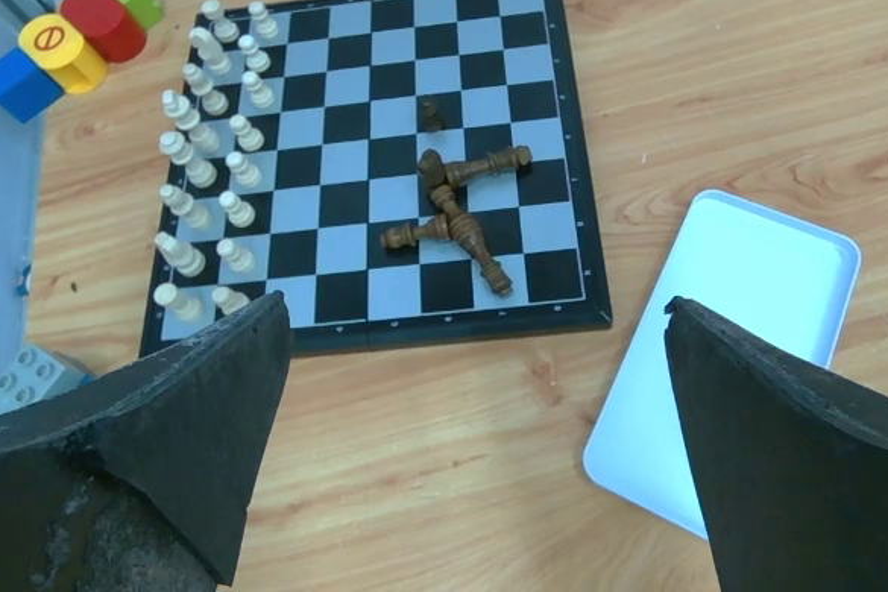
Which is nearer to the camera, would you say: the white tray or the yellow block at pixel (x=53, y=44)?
white tray
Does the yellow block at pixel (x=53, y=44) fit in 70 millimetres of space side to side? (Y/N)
Y
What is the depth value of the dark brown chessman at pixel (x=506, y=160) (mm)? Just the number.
413
